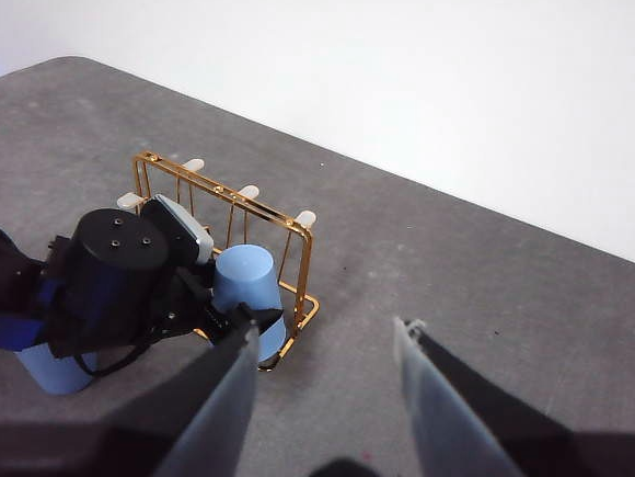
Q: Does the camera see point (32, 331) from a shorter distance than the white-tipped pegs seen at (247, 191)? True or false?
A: True.
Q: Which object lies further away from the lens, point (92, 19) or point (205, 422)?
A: Point (92, 19).
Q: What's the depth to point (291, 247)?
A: 722 millimeters.
